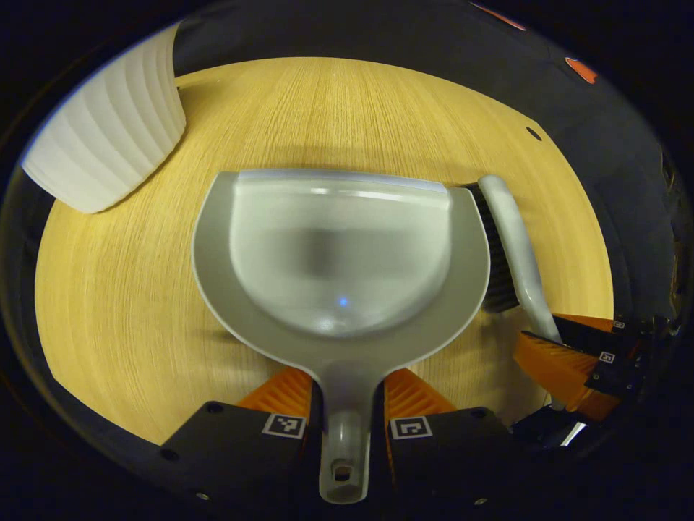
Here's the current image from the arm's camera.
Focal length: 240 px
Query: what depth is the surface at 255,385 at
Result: approx. 14.5 centimetres
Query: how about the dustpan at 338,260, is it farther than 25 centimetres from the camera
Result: no
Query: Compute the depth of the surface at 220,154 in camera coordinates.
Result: approx. 19.4 centimetres
